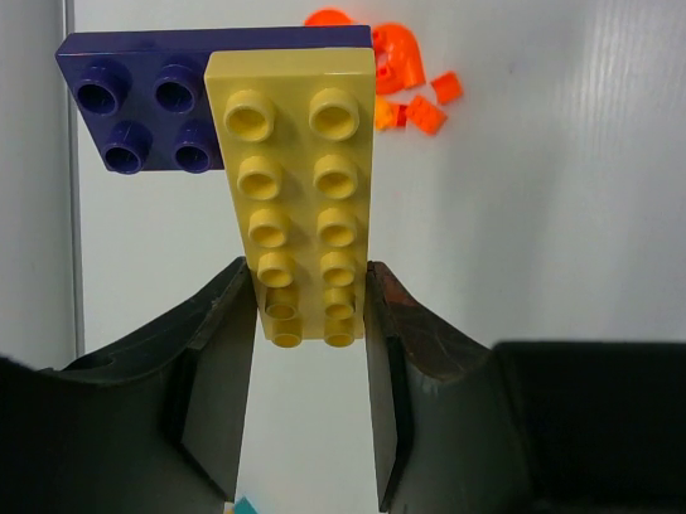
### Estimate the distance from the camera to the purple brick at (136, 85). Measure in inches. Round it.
~4 inches.

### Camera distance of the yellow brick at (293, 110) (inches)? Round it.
~4 inches.

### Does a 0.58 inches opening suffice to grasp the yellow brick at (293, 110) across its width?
Nope.

